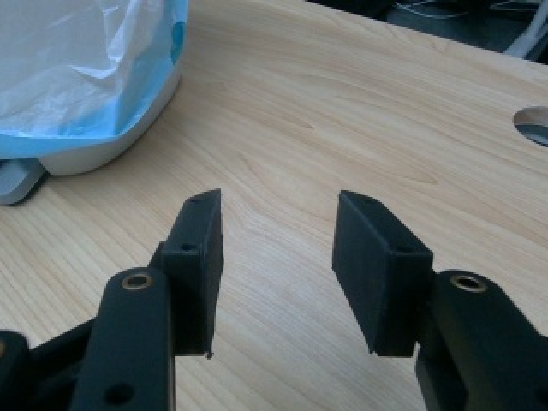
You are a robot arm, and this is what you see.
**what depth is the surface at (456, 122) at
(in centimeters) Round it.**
about 30 centimeters

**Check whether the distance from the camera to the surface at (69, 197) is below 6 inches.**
no

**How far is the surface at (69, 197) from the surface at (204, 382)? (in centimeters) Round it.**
about 16 centimeters

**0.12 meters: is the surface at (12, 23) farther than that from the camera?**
yes

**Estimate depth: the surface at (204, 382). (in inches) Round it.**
about 7 inches

